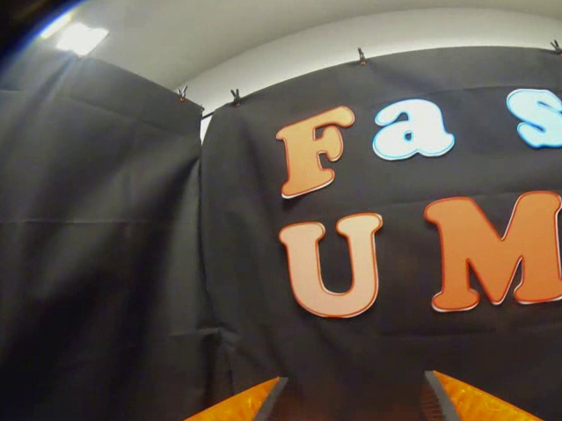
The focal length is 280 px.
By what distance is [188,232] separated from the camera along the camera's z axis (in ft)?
3.049

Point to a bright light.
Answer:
[80, 37]

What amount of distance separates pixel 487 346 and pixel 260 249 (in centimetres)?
75.6

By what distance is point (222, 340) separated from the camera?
88.4cm

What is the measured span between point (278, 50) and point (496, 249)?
64.51 inches

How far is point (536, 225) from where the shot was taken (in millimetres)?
493

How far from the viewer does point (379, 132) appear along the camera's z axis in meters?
0.809

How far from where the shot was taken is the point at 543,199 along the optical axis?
19.46 inches

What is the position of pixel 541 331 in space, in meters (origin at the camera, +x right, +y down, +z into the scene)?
(0.634, 0.329, 0.412)

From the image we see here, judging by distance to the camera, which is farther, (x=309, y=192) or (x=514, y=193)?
(x=309, y=192)

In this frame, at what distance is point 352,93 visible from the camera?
90.4 centimetres

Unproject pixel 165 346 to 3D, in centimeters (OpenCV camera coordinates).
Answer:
(-39.7, 45.2, 74.0)

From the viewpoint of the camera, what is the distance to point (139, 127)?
0.811 metres

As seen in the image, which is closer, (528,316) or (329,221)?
(528,316)

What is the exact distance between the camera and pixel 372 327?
26.50 inches

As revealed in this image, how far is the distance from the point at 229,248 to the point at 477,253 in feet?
2.485

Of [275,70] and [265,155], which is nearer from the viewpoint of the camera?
[265,155]

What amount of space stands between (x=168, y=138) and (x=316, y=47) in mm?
979
